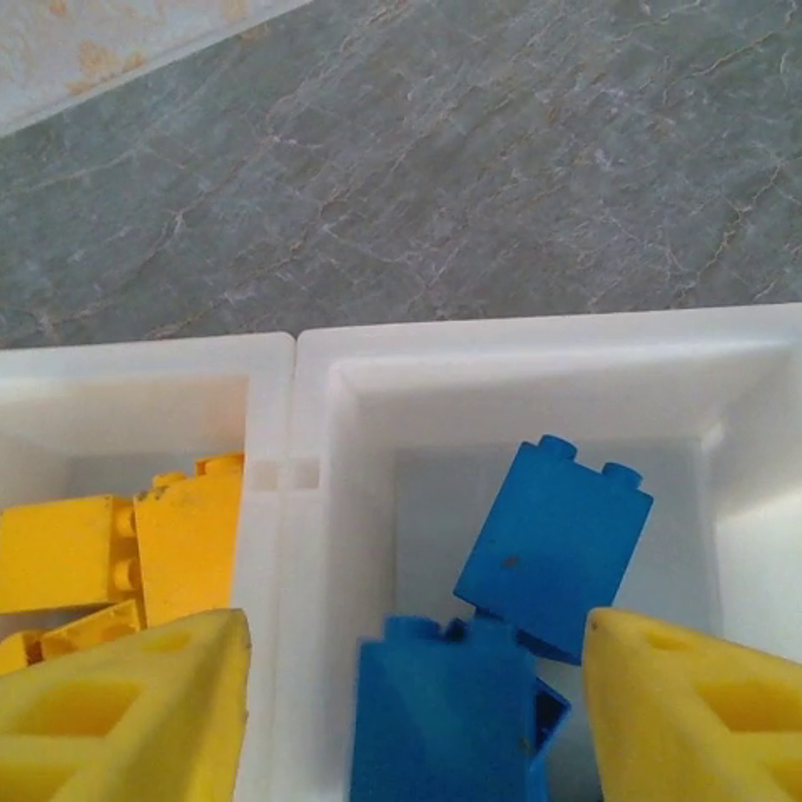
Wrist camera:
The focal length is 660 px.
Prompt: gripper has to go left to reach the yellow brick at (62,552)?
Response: yep

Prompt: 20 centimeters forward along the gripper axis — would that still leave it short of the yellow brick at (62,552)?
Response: nope

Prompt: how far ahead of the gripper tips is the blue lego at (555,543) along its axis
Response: 4.5 centimeters

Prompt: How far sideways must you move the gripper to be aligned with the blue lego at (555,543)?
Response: right 3.0 centimeters

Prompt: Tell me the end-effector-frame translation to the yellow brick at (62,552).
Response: left 10.6 centimeters / down 5.4 centimeters / forward 8.4 centimeters

